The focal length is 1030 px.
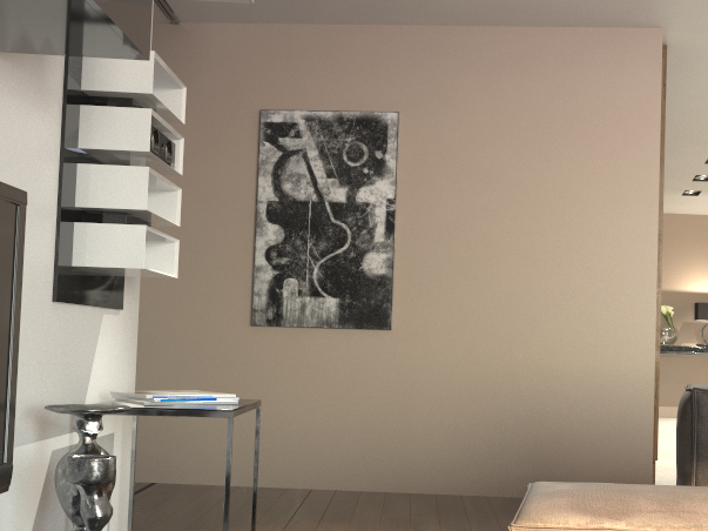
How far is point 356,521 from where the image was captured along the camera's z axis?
456 cm

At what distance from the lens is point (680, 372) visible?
1216 cm

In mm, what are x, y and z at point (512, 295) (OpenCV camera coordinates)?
(833, 157, 5395)

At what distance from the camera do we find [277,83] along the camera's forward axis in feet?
18.9

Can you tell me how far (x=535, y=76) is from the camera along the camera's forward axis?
5465 mm

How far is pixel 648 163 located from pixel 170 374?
2.79 metres

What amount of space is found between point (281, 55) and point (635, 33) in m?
1.92

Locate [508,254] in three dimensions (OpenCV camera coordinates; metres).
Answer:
(0.82, -0.06, 5.42)

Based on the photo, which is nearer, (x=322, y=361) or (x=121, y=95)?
(x=121, y=95)

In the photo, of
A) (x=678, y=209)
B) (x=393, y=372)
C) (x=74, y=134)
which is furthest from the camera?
(x=678, y=209)

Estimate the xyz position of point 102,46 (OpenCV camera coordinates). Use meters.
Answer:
(-0.58, -0.51, 2.56)

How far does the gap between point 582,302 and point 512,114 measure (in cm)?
107

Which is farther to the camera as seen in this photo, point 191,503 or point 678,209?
point 678,209

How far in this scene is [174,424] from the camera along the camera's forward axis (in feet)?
18.8

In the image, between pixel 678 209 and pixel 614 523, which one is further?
pixel 678 209

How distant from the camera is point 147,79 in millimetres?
3346

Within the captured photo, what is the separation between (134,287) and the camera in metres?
4.06

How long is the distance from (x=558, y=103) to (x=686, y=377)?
7.68 meters

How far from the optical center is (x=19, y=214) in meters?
2.52

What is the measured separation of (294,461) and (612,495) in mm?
3225

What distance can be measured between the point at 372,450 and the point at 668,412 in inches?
301

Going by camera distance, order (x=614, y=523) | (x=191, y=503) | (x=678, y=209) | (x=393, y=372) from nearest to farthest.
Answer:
1. (x=614, y=523)
2. (x=191, y=503)
3. (x=393, y=372)
4. (x=678, y=209)

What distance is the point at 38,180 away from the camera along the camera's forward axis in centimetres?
305
